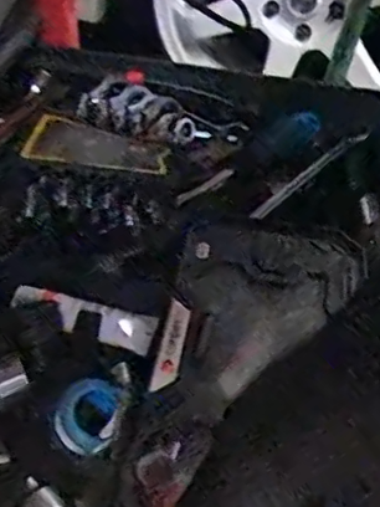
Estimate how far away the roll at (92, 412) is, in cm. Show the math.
Edge pixels: (88, 378), (88, 455)
Actual size ≈ 4.2 cm
Size in pixels = 455 - 378 = 77 px
Focal length ≈ 690 px
Distance from the camera = focal length * actual size / size in pixels = 690 * 4.2 / 77 = 37.6 cm
